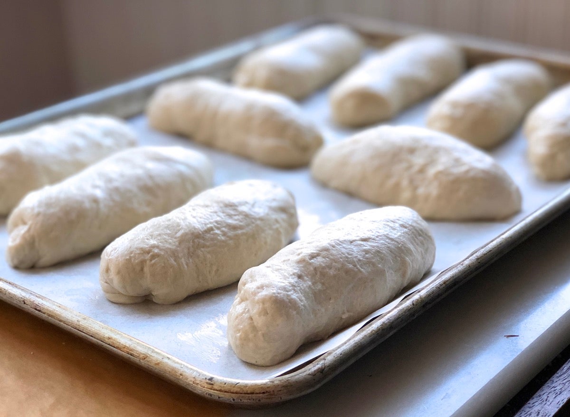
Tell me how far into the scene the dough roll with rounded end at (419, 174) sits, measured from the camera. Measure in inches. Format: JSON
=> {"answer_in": 24.4}
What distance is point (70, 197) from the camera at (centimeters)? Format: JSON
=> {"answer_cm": 58.1}
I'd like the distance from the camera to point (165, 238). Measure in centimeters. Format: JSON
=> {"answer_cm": 53.1}
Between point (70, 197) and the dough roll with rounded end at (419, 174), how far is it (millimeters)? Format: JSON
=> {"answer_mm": 206}
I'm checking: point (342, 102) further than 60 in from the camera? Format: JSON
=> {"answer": false}
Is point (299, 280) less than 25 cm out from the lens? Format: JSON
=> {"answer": false}
